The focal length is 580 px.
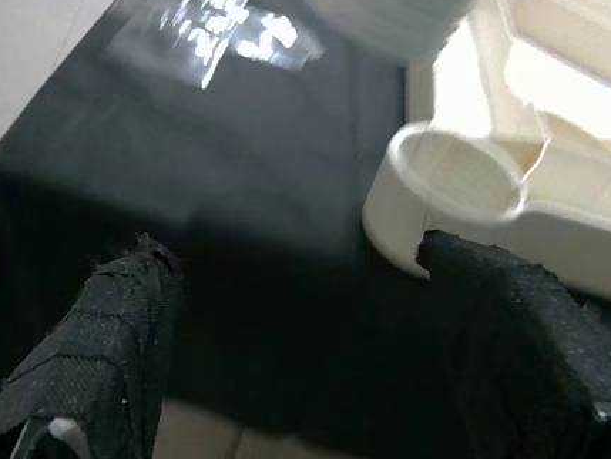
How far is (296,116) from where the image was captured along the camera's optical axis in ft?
1.225

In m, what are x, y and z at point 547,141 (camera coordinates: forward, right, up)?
(0.318, 0.129, 0.047)

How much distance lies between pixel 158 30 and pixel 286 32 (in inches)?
3.99

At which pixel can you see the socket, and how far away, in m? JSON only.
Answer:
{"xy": [452, 173], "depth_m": 0.283}

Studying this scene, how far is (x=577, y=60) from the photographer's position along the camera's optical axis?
1.595ft

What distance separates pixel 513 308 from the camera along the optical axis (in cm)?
7.7

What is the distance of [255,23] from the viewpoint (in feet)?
1.439

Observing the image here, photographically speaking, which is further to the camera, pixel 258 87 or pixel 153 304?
pixel 258 87

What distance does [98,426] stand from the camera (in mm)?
62

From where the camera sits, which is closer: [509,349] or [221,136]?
[509,349]

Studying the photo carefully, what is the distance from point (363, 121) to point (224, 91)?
0.309 ft

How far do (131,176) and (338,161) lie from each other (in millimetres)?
123

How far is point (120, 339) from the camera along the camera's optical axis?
0.070m

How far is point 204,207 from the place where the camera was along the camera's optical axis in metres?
0.300

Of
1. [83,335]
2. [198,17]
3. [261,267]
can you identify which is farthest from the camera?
[198,17]

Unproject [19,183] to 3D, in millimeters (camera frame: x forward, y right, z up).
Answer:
(288, -147, 24)

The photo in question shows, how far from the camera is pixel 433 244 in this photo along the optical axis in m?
0.101

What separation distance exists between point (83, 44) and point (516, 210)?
27.8 centimetres
